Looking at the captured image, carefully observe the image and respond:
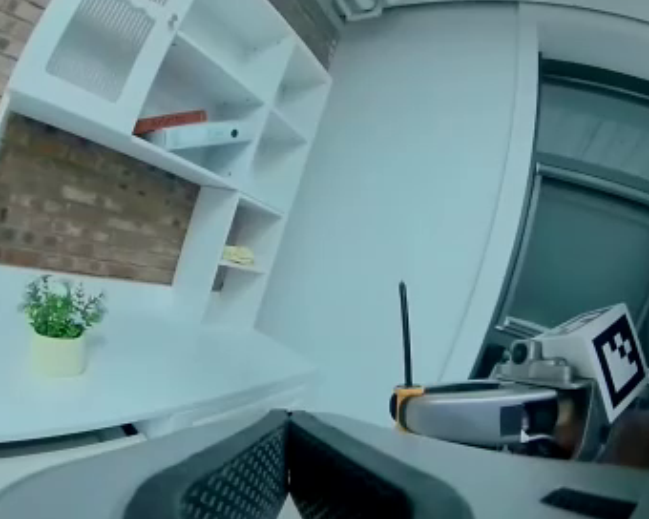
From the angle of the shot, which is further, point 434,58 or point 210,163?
point 434,58

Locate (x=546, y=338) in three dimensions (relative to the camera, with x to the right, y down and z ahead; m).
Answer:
(0.182, 0.062, 0.205)

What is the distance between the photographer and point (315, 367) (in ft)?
3.277

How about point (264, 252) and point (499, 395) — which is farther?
point (264, 252)

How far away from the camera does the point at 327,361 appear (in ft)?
4.195

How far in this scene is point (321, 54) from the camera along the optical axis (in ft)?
5.029

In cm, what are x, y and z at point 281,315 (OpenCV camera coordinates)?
(-21.3, 28.4, 141.8)

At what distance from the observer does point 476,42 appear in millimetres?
1223

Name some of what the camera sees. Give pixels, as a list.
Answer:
- screwdriver (403, 357)

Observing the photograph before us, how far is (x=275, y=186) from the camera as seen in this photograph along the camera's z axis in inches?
46.77

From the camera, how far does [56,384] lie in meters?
0.362

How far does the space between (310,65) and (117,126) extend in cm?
86.0

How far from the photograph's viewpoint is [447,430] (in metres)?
0.163

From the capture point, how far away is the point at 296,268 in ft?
4.688

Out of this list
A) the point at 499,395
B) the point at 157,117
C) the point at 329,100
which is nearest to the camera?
the point at 499,395

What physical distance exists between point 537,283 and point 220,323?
145.8 cm

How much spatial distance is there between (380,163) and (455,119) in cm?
40.0

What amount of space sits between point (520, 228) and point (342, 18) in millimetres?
1634
